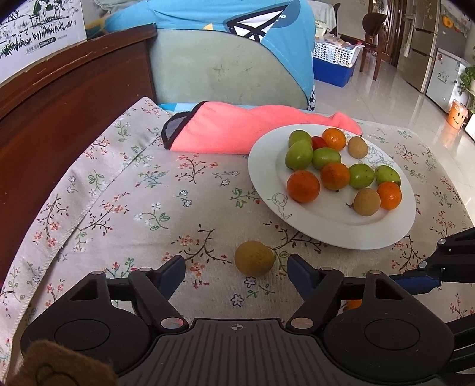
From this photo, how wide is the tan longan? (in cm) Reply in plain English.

Approximately 3.0 cm.

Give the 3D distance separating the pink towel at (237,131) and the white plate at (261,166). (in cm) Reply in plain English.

approx 7.3 cm

